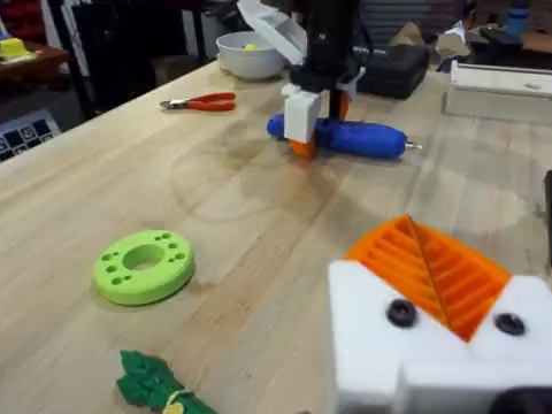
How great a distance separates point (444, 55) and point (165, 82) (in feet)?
5.877

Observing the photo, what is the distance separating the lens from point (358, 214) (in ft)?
1.581

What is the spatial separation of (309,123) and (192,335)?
312 mm

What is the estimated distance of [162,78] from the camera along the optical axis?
2508 millimetres

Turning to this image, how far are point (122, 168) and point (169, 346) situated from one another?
0.322 meters

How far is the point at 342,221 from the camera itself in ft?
1.551

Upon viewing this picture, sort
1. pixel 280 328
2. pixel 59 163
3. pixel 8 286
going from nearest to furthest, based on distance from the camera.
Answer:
1. pixel 280 328
2. pixel 8 286
3. pixel 59 163

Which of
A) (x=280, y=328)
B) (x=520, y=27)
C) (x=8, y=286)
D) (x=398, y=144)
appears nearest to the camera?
(x=280, y=328)

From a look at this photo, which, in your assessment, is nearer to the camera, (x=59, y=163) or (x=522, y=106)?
(x=59, y=163)

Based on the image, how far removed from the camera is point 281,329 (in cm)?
35.3

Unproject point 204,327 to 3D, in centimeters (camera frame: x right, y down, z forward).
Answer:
(-6.0, 10.2, 36.0)

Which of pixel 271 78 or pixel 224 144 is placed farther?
pixel 271 78

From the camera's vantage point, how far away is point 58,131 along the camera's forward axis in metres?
1.642

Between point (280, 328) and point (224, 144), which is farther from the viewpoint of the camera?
point (224, 144)

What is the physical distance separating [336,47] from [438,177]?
0.698 feet

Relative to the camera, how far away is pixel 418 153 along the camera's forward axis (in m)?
0.597

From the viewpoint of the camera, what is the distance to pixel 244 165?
587mm

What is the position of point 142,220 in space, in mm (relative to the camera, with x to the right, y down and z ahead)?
(-152, 15, 491)

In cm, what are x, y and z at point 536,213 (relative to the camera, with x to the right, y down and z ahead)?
(30.5, 0.7, 46.9)

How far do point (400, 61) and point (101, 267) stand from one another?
2.067 ft

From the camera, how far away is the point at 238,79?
0.889 metres

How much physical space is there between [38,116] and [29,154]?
1127mm

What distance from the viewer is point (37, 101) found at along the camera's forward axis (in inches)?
126.47
